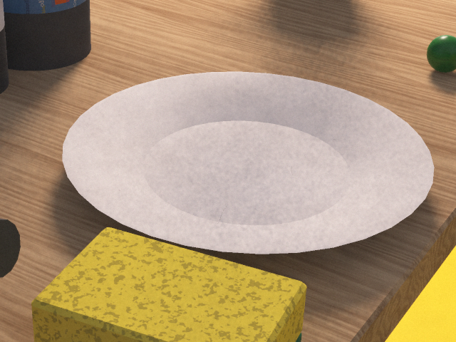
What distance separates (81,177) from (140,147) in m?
0.059

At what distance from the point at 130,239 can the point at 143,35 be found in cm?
31.1

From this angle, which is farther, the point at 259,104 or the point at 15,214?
the point at 259,104

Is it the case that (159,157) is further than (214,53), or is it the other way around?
(214,53)

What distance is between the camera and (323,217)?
491 mm

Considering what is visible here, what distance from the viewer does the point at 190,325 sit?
374mm

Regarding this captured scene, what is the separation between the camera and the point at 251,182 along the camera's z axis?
525mm

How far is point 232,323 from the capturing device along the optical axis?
37.6 cm

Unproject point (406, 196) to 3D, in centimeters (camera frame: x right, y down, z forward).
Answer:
(9.1, 1.3, 49.7)

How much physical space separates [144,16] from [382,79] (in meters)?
0.194

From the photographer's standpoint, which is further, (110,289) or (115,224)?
(115,224)

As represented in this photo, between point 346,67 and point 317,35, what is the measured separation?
0.057 m

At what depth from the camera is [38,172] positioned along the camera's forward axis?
532 mm

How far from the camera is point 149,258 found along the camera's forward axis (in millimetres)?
411

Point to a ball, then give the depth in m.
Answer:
(442, 53), 0.655 m

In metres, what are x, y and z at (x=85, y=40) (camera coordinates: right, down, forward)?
(-0.097, -0.089, 0.663)

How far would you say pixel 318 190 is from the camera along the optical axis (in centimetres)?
52.0

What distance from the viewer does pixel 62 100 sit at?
610 millimetres
